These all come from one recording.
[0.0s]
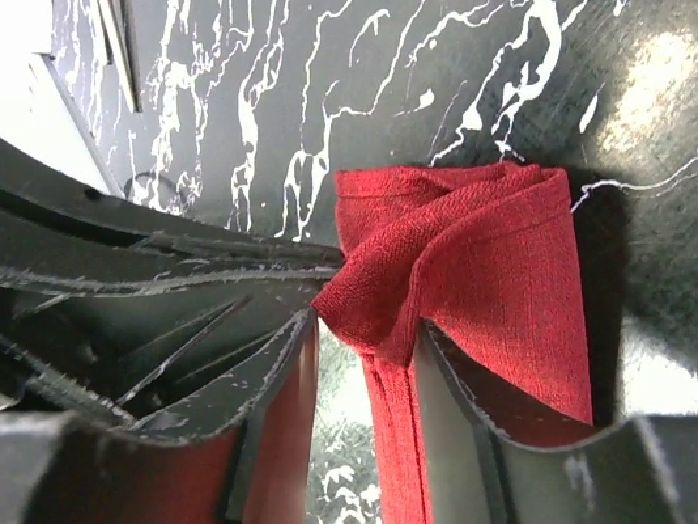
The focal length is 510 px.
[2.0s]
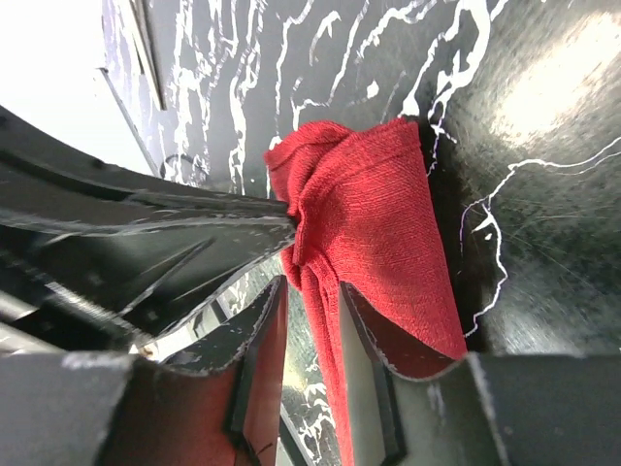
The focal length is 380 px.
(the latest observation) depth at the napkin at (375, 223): 14 cm.
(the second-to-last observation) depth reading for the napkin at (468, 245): 13 cm.
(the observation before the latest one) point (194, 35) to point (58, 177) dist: 18 cm.
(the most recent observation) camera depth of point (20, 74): 51 cm.
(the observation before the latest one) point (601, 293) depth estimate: 15 cm.
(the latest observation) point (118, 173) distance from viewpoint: 15 cm.
